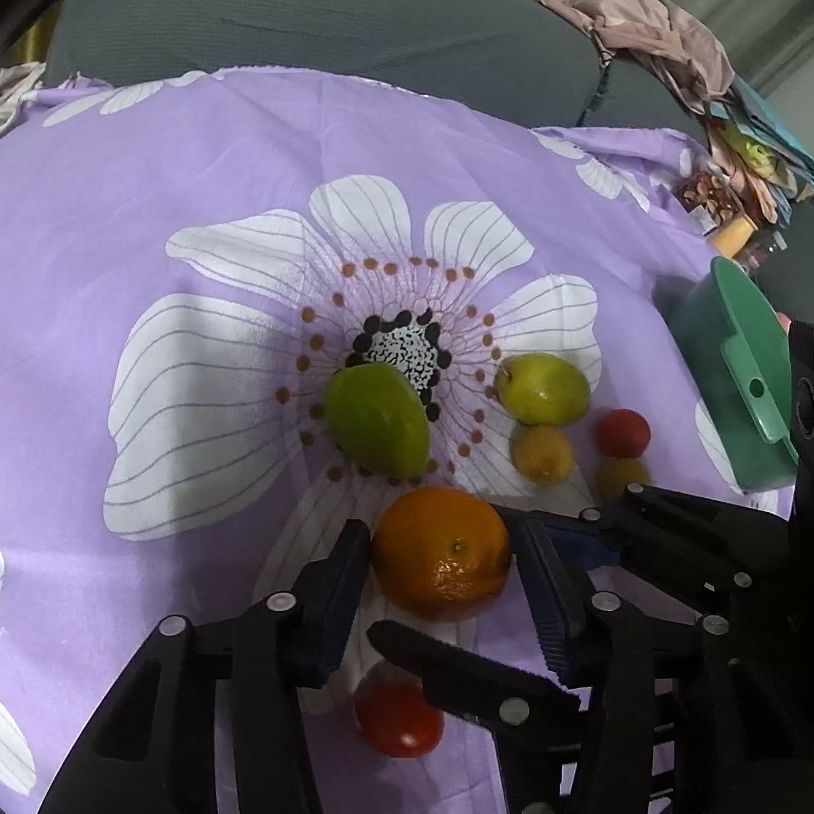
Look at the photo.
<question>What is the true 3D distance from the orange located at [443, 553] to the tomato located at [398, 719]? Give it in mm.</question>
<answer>58</answer>
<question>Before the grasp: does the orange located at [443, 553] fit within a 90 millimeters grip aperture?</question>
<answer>yes</answer>
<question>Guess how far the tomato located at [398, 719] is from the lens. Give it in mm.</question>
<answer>93</answer>
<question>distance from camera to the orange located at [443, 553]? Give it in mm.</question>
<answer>101</answer>
